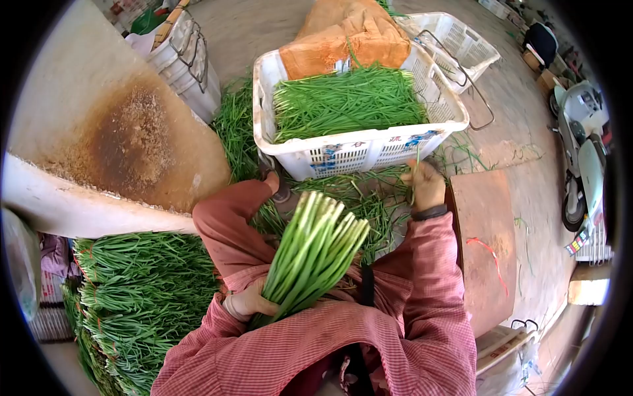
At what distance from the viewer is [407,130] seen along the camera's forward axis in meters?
0.495

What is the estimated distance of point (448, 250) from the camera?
0.915ft

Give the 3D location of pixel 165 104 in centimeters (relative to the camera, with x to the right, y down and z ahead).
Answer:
(-41.0, -26.9, 41.0)

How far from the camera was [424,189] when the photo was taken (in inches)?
12.41

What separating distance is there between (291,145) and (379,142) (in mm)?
257

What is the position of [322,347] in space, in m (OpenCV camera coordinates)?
(0.013, 0.159, 0.176)

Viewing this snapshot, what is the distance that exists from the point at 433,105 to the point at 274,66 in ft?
2.148

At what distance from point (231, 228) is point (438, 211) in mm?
431

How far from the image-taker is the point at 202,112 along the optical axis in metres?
0.801

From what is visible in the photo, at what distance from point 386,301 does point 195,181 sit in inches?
23.73

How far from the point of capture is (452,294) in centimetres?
25.8

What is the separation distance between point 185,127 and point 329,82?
0.576 m

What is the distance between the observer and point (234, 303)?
11.17 inches

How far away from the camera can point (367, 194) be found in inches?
32.44

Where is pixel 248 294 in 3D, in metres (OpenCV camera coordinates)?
(-0.101, 0.151, 0.290)

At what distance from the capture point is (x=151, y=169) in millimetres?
346

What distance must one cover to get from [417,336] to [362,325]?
146mm

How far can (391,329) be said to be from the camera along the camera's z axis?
0.688 feet
